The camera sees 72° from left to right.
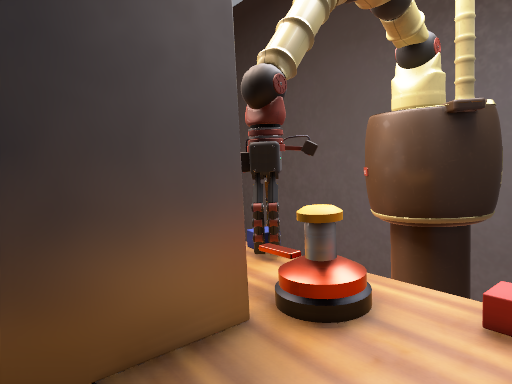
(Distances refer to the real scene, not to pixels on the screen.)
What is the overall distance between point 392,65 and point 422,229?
6.060ft

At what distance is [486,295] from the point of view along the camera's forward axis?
1.074 feet

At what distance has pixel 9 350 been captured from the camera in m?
0.244

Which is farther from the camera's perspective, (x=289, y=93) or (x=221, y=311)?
(x=289, y=93)

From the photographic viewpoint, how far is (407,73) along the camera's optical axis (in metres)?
1.116

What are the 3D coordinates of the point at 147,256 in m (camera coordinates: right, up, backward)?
(-0.092, -0.055, -0.302)

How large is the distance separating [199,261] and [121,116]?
0.145 metres

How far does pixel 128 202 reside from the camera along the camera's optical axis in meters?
0.290

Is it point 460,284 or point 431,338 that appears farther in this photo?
point 460,284

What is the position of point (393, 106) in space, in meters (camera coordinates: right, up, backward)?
(0.444, 0.276, -1.147)

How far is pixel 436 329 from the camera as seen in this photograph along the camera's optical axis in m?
0.335

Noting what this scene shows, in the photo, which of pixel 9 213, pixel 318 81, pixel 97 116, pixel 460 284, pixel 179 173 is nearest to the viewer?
pixel 9 213

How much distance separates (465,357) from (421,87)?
95.9 cm

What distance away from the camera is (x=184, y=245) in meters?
0.323

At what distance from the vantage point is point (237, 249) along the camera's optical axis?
1.180 ft

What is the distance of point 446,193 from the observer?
994 mm

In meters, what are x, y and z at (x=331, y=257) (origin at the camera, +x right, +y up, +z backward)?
(0.083, -0.072, -0.393)

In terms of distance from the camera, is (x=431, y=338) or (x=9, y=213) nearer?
(x=9, y=213)

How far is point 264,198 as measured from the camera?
385.4 centimetres

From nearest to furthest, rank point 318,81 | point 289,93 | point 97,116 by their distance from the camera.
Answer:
point 97,116
point 318,81
point 289,93

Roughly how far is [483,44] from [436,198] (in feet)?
5.368

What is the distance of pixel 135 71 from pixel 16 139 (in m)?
0.102

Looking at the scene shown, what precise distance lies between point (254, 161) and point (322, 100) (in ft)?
8.702
